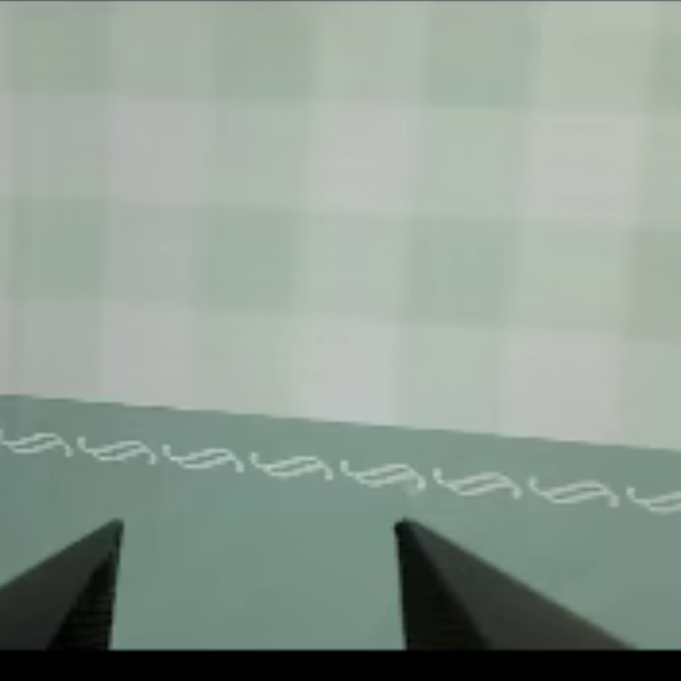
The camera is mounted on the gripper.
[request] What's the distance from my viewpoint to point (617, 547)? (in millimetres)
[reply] It's roughly 339 millimetres from the lens.
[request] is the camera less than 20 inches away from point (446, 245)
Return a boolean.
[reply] True
